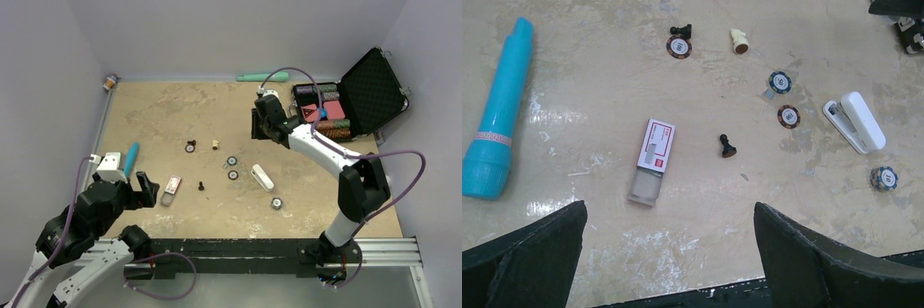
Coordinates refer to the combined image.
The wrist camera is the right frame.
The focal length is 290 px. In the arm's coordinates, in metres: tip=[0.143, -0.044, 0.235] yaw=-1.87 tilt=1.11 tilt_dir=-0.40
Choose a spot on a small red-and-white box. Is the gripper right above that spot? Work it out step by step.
Small red-and-white box: at (654, 159)
Where the gripper would land: (640, 223)
Error right in the image ≈ 0.013 m
Error up in the image ≈ 0.083 m
Image right, in the arm's axes = (cos(yaw), sin(yaw)) = (cos(-1.87), sin(-1.87)) = (-0.295, -0.956)
Image up, in the arm's axes = (-sin(yaw), cos(yaw)) = (0.956, -0.295)
Move = error right × image right + error up × image up = 0.013 × (-0.295, -0.956) + 0.083 × (0.956, -0.295) = (0.076, -0.037) m
New position = tip + move = (0.143, -0.044) + (0.076, -0.037) = (0.219, -0.081) m
Length of the move = √(0.076² + (-0.037)²) = 0.085 m
Lined up (within 0.02 m)? 0.085 ≥ 0.02, so no
